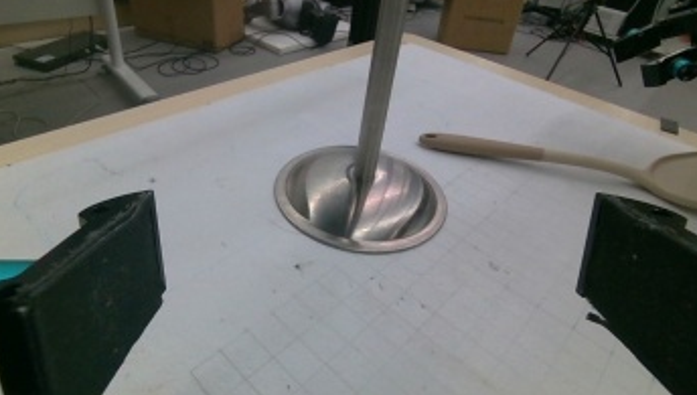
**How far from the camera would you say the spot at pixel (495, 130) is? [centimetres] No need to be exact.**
52 centimetres

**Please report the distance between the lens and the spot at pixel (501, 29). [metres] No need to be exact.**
2.69 metres

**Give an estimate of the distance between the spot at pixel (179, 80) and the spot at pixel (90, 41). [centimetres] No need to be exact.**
51 centimetres

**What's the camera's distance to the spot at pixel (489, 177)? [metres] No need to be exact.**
0.44 metres

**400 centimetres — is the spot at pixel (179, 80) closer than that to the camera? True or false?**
True

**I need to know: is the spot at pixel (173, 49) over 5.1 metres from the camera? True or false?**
False

